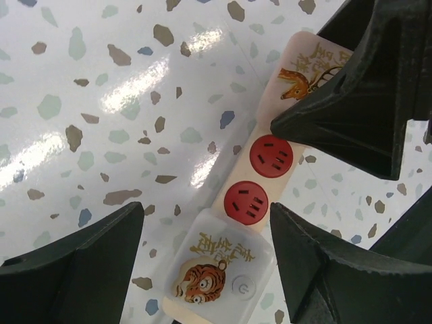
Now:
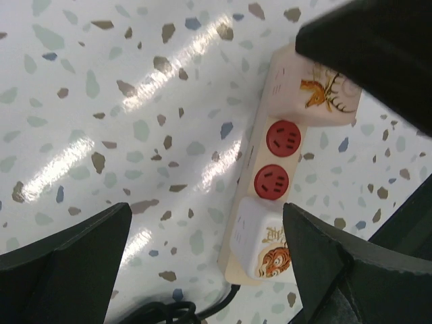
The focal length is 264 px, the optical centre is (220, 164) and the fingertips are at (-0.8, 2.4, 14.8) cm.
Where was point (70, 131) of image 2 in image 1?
[43, 95]
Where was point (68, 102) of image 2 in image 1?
[45, 60]
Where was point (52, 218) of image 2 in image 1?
[5, 201]
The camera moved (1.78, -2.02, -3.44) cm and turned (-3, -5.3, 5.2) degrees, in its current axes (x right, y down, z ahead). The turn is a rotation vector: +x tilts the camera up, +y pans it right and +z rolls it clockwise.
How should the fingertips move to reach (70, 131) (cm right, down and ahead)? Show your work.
Match in image 1: (43, 95)
Lens distortion: small
With the camera's turn undone = (43, 95) rotated by (3, 5.3, -5.2) degrees = (69, 99)
Parallax in y = 99 − 131 = -32 px
Pixels from centre = 99 − 164 = -65 px
Depth = (focal length × move down − pixels from centre × move ahead) ÷ parallax = (264 × (-2.02) − (-65) × (-3.44)) ÷ (-32) = (-533.28 − 223.6) ÷ (-32) = -756.88 ÷ (-32) = 23.7 cm
Right of the camera = (x − centre x) × depth ÷ focal length = (70 − 220) × 23.7 ÷ 264 = -13.5 cm
Down from the camera = (y − centre y) × depth ÷ focal length = (131 − 164) × 23.7 ÷ 264 = -3.0 cm
From the fingertips = (right, down, depth) − fingertips = (-13.5, -3.0, 23.7) − (-0.8, 2.4, 14.8) = (-12.7, -5.4, 8.9) cm
Would closing now pinch that exact spot? no
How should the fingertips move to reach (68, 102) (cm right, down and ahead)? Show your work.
Match in image 1: (45, 60)
Lens distortion: small
With the camera's turn undone = (45, 60) rotated by (3, 5.3, -5.2) degrees = (66, 65)
Parallax in y = 65 − 102 = -37 px
Pixels from centre = 65 − 164 = -99 px
Depth = (focal length × move down − pixels from centre × move ahead) ÷ parallax = (264 × (-2.02) − (-99) × (-3.44)) ÷ (-37) = (-533.28 − 340.56) ÷ (-37) = -873.84 ÷ (-37) = 23.6 cm
Right of the camera = (x − centre x) × depth ÷ focal length = (68 − 220) × 23.6 ÷ 264 = -13.6 cm
Down from the camera = (y − centre y) × depth ÷ focal length = (102 − 164) × 23.6 ÷ 264 = -5.5 cm
From the fingertips = (right, down, depth) − fingertips = (-13.6, -5.5, 23.6) − (-0.8, 2.4, 14.8) = (-12.8, -7.9, 8.8) cm
Would closing now pinch that exact spot? no
